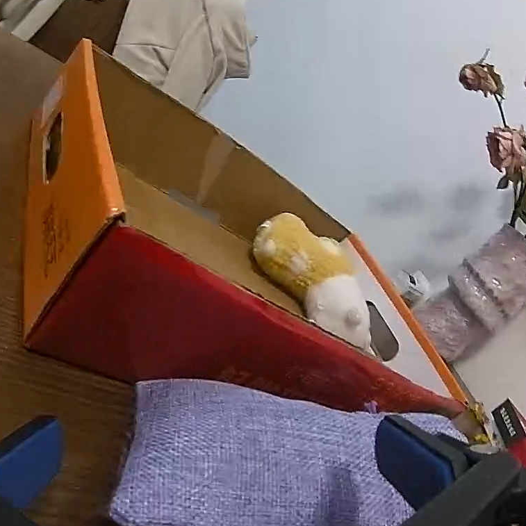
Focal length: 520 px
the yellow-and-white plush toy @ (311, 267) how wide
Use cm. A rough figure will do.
6

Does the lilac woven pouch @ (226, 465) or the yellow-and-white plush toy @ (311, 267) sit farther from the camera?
yellow-and-white plush toy

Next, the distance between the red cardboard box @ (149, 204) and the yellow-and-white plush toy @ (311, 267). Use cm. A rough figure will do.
15

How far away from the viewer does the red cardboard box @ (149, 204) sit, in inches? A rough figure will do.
15

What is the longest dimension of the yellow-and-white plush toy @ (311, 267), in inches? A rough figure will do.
5

